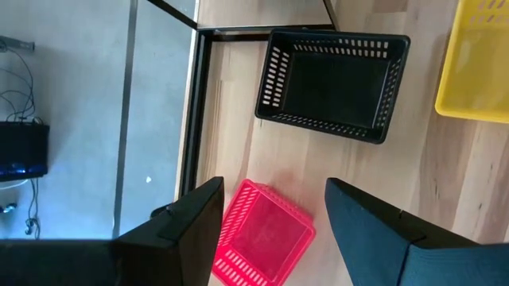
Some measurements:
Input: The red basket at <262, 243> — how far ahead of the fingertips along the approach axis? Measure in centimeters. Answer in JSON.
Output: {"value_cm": 22.8}
